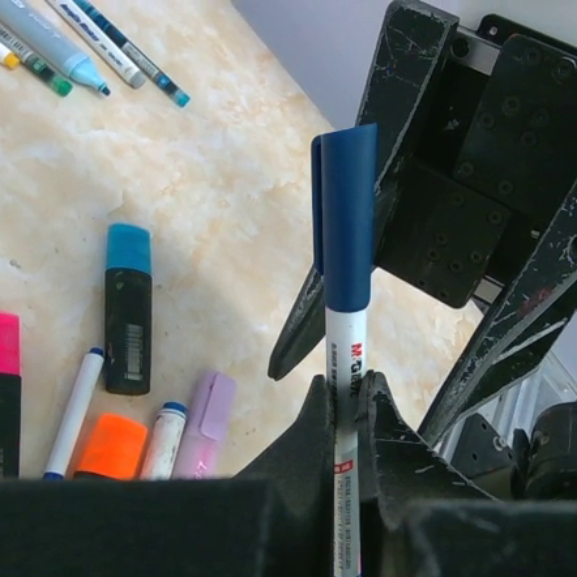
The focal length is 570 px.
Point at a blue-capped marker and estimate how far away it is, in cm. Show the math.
Pixel: (129, 240)
Endpoints: (105, 309), (150, 309)
Apparent span = 150 - 105 = 45 px
True span ≈ 2.5 cm
Distance = focal length · true span / apparent span = 570 · 2.5 / 45 = 31.7 cm
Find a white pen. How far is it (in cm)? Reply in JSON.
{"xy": [88, 29], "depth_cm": 40.6}
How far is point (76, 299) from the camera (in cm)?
31.9
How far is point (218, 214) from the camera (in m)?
0.426
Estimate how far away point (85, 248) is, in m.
0.337
